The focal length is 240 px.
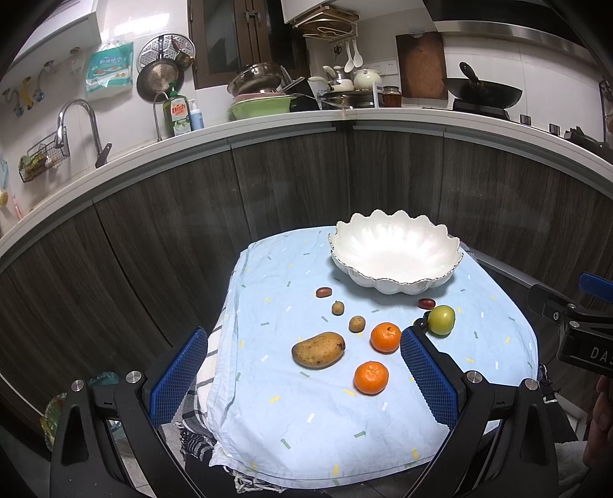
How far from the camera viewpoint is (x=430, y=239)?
1.641 ft

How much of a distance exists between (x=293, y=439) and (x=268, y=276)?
34.2cm

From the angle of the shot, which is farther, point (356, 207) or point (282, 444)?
point (356, 207)

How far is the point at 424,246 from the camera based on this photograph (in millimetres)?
508

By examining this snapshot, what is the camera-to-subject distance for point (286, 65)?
1049mm

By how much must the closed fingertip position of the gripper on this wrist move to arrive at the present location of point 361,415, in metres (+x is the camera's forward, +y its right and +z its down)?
(0.110, 0.072, 0.157)

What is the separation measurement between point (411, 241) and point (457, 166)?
0.871ft

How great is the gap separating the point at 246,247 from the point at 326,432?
23.15 inches

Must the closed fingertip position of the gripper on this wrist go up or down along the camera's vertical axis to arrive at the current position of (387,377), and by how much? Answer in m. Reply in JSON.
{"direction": "down", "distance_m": 0.112}

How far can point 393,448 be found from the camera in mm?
195

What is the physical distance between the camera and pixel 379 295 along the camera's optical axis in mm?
425

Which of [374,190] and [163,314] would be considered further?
[374,190]

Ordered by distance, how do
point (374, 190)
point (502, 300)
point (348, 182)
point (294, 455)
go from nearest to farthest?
point (294, 455), point (502, 300), point (374, 190), point (348, 182)

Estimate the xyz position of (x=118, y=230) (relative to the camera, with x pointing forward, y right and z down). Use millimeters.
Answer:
(455, -463, -76)

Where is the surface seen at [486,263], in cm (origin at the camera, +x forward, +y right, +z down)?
(54.4, 54.4, 0.8)

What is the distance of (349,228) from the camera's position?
0.548m

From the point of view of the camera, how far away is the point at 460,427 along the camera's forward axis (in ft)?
0.140

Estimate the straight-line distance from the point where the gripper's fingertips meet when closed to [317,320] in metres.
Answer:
0.272

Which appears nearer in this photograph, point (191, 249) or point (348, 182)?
point (191, 249)

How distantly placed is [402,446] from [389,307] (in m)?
0.245

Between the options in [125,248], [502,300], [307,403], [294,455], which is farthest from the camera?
[125,248]

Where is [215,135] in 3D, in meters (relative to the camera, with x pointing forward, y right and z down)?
(0.506, -0.223, -0.318)

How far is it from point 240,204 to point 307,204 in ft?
0.816

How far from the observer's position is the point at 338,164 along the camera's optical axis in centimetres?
81.4

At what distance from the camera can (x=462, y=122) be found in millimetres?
415

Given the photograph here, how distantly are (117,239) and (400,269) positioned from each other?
0.679m

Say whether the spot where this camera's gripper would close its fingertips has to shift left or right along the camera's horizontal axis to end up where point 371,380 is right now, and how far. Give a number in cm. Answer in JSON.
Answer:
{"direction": "right", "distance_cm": 8.3}
